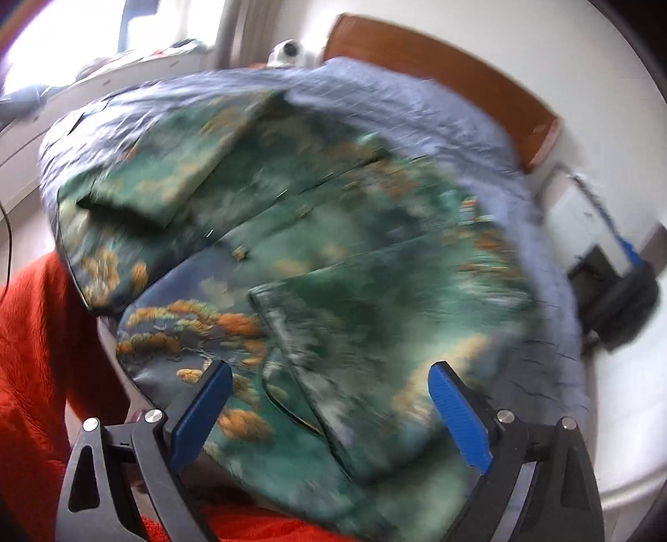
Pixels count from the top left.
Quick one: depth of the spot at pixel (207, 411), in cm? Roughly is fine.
8
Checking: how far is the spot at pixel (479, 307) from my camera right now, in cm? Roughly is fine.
17
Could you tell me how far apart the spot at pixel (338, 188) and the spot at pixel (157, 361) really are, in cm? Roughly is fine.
26
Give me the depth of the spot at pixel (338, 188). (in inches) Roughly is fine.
11
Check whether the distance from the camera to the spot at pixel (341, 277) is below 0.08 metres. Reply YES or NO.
NO
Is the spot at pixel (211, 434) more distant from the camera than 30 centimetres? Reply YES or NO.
NO
